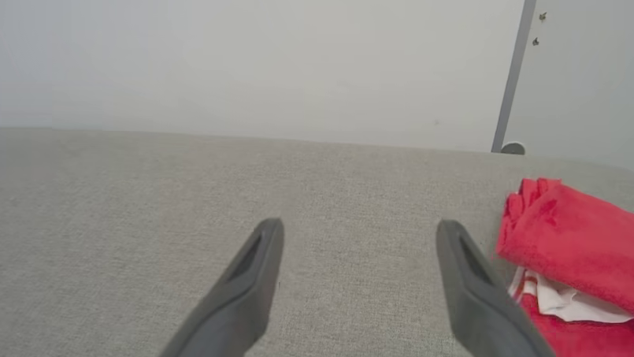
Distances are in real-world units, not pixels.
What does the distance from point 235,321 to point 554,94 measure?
0.751 m

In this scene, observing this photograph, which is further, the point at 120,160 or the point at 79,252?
the point at 120,160

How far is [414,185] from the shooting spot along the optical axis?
38.7 cm

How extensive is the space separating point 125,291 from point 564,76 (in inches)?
28.22

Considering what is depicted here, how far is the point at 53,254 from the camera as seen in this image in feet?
1.072

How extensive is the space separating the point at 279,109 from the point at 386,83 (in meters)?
0.189

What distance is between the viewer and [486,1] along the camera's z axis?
54.5 centimetres

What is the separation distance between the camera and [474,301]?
7.9 cm

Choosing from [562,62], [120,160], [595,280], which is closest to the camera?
[595,280]

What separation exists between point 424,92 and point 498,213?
1.100ft

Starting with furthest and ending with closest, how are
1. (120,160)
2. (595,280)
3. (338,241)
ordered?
(120,160) → (338,241) → (595,280)

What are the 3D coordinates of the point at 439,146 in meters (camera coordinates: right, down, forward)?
(0.217, -0.057, 0.676)

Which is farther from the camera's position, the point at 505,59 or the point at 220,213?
the point at 505,59

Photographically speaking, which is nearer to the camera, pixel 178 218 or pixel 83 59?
pixel 178 218

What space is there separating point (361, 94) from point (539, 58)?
1.036 feet

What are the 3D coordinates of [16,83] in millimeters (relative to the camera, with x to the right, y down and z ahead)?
(-545, -172, 740)

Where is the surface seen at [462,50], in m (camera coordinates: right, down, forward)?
(0.228, -0.200, 0.585)

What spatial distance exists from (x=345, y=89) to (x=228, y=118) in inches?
8.57

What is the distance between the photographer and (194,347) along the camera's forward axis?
0.246 ft

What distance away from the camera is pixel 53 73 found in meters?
0.717

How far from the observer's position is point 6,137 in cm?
54.2

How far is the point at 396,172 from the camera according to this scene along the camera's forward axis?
40.9 cm

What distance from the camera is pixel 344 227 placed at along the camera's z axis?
0.335m
